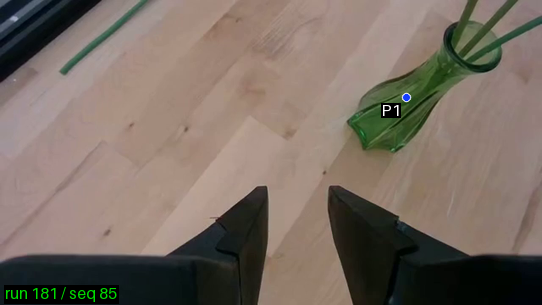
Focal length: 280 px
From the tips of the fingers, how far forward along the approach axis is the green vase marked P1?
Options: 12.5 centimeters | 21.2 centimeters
12.5 centimeters
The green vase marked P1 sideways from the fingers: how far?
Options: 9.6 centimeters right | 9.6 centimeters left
9.6 centimeters right
